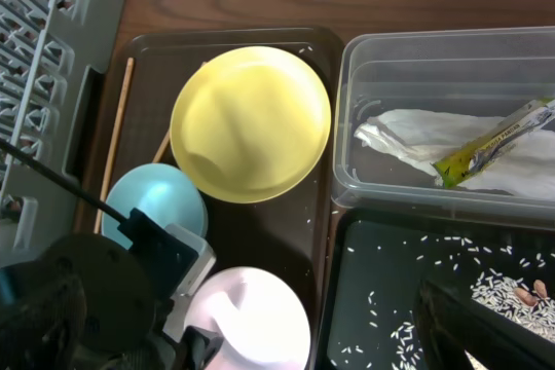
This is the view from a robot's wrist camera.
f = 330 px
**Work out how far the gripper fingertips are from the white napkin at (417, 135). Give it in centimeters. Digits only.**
29.6

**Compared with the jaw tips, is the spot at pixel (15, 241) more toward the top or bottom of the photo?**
top

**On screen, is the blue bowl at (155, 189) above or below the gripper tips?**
above

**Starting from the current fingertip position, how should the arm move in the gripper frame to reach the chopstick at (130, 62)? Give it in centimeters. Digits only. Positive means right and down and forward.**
-15.8, -3.4, 40.4

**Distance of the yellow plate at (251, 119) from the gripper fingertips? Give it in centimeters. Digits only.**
31.6

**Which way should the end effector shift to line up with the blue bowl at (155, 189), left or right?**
left

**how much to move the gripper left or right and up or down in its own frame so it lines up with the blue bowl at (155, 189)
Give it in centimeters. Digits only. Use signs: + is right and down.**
-10.2, 9.1

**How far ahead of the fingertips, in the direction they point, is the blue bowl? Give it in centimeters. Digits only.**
26.7

